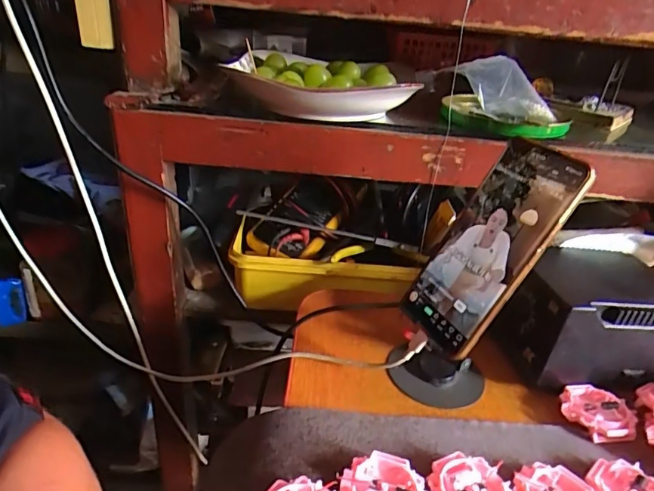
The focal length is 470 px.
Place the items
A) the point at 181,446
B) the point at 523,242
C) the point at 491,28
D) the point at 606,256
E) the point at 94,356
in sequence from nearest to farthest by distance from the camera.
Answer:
the point at 523,242 → the point at 491,28 → the point at 606,256 → the point at 181,446 → the point at 94,356

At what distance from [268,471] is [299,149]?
277mm

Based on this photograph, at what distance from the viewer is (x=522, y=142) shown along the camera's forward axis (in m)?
0.362

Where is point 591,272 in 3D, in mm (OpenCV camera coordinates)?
(283, 29, 506)

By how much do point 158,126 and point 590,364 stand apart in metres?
0.437

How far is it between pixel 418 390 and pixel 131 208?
33.4 centimetres

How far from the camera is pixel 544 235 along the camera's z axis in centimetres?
32.3

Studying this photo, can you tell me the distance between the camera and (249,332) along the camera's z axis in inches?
31.59

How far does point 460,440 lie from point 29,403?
0.289 metres

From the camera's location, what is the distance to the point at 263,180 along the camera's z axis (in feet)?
2.482

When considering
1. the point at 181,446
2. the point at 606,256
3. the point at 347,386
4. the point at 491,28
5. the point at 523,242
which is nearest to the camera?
the point at 523,242

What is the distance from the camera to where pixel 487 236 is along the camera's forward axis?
0.360 meters

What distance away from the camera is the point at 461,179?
18.41 inches

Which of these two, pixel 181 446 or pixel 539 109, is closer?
pixel 539 109

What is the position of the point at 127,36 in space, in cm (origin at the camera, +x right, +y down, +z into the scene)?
(-18.2, -19.1, 43.2)

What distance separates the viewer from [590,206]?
0.719 metres

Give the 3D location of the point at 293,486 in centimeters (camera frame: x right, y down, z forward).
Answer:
(-2.0, 14.6, 28.6)

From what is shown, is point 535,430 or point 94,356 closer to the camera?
point 535,430

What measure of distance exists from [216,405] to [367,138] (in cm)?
49.2

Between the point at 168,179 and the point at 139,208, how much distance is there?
0.042 metres

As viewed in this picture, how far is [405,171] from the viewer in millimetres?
467

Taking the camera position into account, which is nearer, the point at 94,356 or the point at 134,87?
the point at 134,87

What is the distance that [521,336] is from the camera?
422mm
